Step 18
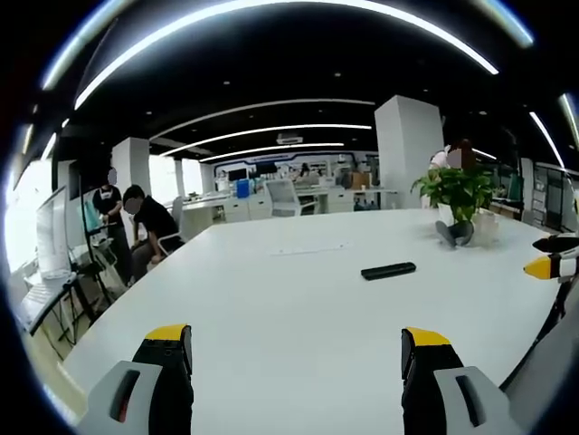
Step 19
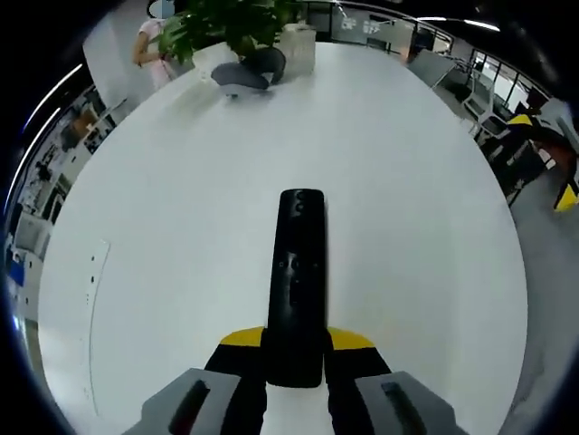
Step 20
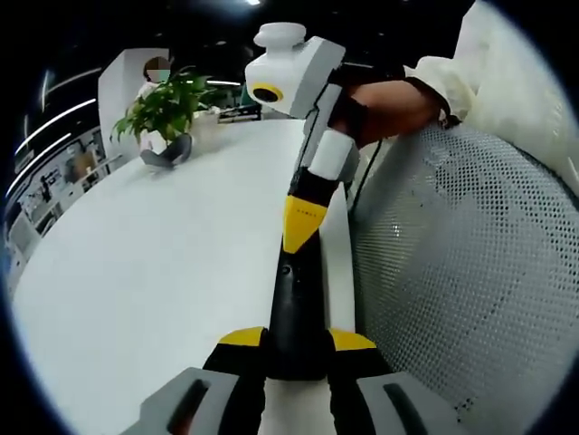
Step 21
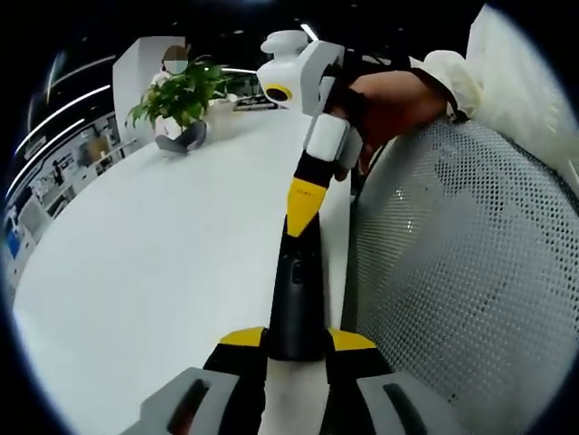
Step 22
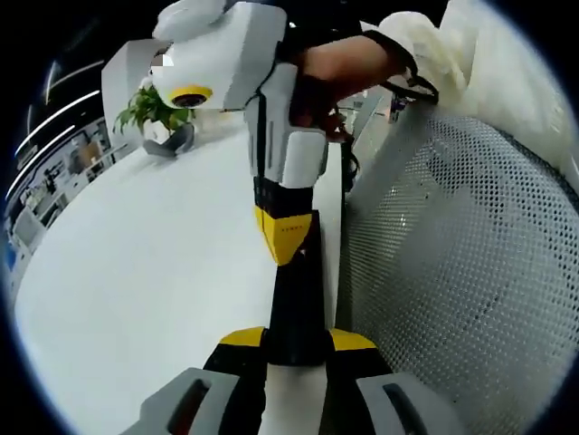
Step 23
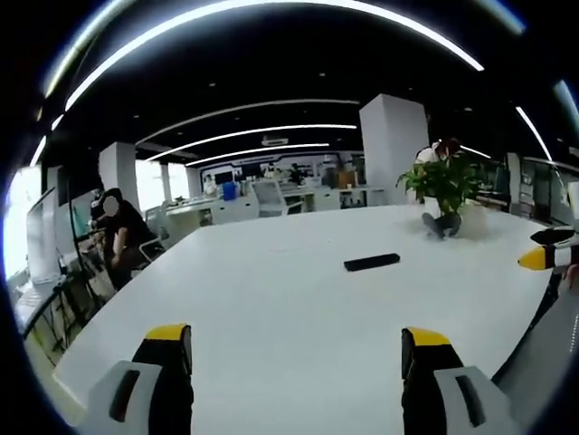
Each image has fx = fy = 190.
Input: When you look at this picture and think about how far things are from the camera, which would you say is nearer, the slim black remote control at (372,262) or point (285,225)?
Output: The slim black remote control at (372,262).
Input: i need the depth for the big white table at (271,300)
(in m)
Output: Approximately 0.351 m.
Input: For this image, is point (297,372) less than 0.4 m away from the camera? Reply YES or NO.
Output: YES.
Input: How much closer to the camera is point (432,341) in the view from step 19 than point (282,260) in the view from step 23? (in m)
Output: 0.416 m.
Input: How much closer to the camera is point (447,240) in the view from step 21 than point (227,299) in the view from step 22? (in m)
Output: 0.044 m.
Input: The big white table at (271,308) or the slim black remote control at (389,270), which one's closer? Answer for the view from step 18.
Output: The big white table.
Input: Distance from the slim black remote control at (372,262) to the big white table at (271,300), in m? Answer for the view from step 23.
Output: Approximately 0.262 m.
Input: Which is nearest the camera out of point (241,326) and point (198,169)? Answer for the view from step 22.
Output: Point (241,326).
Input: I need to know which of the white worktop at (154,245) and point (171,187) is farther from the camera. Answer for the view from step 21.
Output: Point (171,187).
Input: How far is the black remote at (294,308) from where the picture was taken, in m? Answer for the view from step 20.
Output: Approximately 0.115 m.
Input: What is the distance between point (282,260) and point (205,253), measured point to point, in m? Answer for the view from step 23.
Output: Approximately 0.315 m.
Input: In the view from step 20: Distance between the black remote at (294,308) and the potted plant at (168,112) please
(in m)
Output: Approximately 0.631 m.
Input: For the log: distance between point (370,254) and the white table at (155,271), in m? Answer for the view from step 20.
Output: Approximately 0.228 m.
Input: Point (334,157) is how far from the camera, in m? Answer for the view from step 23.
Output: Approximately 4.648 m.
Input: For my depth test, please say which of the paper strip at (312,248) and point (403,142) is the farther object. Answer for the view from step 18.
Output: Point (403,142).
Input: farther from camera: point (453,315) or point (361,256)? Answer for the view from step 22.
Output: Point (361,256).
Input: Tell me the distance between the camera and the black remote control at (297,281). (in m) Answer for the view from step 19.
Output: Approximately 0.120 m.
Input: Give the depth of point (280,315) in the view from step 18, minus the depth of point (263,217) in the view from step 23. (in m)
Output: -1.918 m.
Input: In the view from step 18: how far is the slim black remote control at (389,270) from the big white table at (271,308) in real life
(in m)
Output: Approximately 0.290 m.
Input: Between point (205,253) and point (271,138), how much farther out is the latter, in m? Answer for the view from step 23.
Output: Approximately 3.767 m.
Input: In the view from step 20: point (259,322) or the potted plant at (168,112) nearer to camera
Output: Point (259,322).
